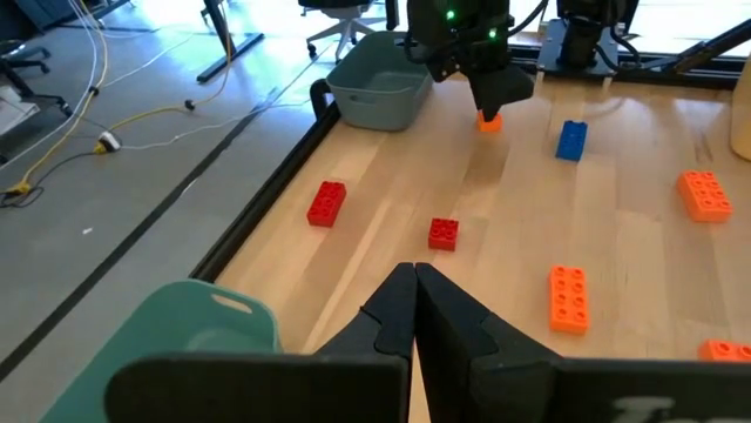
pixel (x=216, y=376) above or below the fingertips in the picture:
below
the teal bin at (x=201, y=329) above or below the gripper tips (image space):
below
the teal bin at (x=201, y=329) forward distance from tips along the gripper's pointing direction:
9.6 inches
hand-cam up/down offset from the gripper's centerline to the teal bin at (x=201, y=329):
down by 7.8 inches
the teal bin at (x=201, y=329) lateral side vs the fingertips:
left
